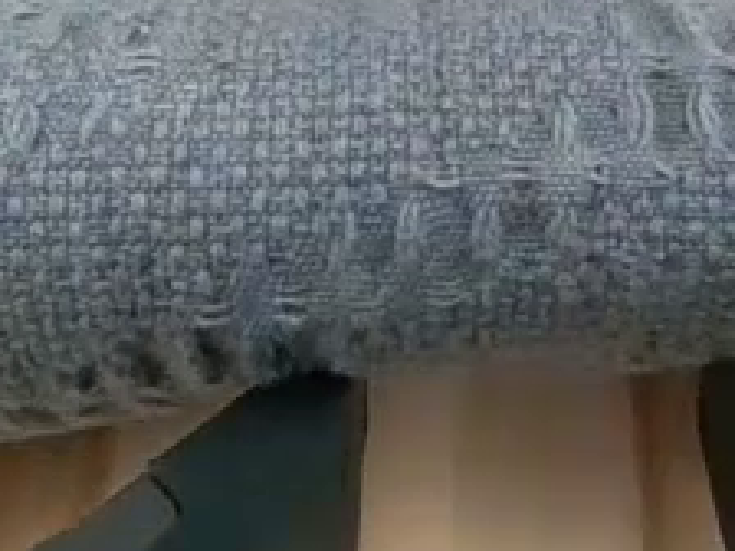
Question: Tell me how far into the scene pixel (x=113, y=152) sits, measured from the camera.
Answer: I'd estimate 8.6 cm.

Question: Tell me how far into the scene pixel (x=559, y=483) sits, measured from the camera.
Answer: I'd estimate 14.2 cm.

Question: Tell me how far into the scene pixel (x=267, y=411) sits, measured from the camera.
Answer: I'd estimate 8.5 cm.

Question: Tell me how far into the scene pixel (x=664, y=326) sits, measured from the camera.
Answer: I'd estimate 8.8 cm.

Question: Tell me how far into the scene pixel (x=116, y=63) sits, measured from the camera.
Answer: I'd estimate 9.1 cm.

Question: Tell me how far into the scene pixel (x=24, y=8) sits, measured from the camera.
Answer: I'd estimate 9.9 cm.

